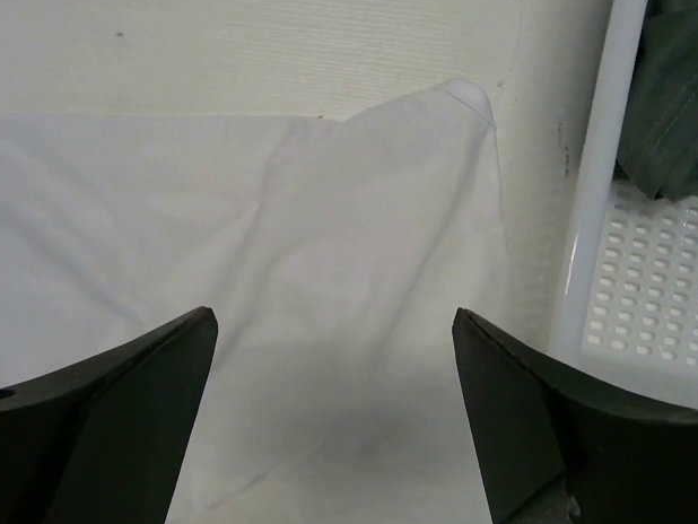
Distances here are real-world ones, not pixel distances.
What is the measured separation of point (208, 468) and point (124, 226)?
169 millimetres

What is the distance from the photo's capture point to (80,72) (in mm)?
304

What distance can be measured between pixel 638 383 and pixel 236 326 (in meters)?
0.260

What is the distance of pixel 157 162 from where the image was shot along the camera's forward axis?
298 mm

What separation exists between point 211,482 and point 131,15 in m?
0.320

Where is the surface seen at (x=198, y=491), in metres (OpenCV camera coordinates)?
(-0.098, 0.149, 0.283)

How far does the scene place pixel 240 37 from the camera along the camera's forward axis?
0.993 feet

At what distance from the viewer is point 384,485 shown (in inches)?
10.97

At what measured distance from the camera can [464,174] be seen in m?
0.291

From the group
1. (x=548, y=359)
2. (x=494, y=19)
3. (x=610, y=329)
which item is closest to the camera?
(x=548, y=359)

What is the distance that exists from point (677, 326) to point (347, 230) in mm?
220

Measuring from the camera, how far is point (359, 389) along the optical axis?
0.930ft

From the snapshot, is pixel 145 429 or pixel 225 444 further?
pixel 225 444

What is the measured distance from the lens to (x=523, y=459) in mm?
91

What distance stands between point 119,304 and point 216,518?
15.4cm

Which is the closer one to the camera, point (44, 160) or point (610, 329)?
point (610, 329)

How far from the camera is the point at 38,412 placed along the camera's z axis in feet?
0.217

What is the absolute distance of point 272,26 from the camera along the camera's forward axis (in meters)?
0.302

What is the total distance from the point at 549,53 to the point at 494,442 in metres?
0.280

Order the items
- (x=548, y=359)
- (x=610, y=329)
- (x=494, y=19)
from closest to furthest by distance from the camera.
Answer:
1. (x=548, y=359)
2. (x=610, y=329)
3. (x=494, y=19)

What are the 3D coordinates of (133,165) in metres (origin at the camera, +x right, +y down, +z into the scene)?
(-0.145, -0.065, 0.299)

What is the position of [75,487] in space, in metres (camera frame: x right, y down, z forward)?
(-0.047, 0.039, 0.075)

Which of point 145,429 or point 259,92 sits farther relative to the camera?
point 259,92
